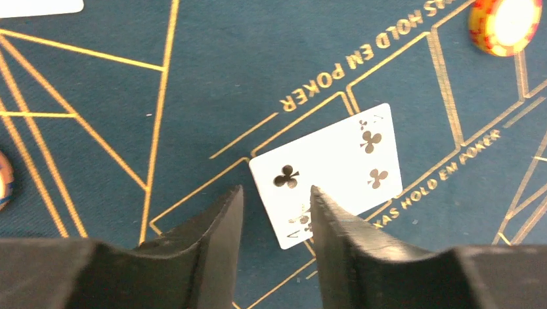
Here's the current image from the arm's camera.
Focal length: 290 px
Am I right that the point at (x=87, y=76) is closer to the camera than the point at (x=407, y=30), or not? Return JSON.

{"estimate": true}

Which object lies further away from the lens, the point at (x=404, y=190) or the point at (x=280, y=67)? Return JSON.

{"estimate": "point at (x=404, y=190)"}

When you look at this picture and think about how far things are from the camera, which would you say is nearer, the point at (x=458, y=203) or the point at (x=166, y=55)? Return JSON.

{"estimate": "point at (x=166, y=55)"}

